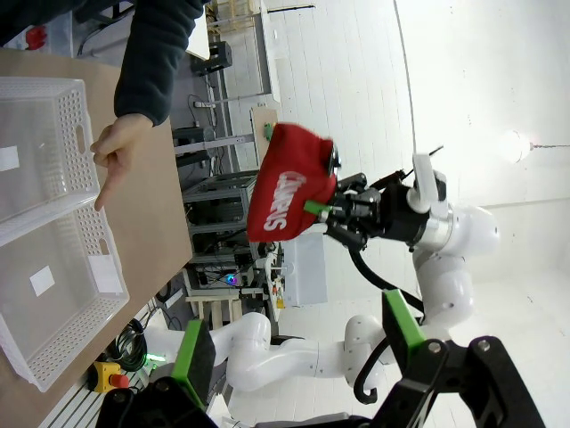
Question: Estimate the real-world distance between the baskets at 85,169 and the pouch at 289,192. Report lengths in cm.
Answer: approx. 38.0 centimetres

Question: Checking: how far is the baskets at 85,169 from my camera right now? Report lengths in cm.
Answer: approx. 49.8 centimetres

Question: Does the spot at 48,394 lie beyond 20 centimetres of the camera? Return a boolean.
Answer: true

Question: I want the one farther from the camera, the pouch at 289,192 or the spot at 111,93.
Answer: the spot at 111,93

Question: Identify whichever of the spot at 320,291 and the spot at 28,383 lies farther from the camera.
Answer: the spot at 320,291

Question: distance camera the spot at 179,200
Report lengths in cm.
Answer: approx. 100.2 centimetres

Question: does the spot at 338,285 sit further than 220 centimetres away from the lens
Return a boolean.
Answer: true

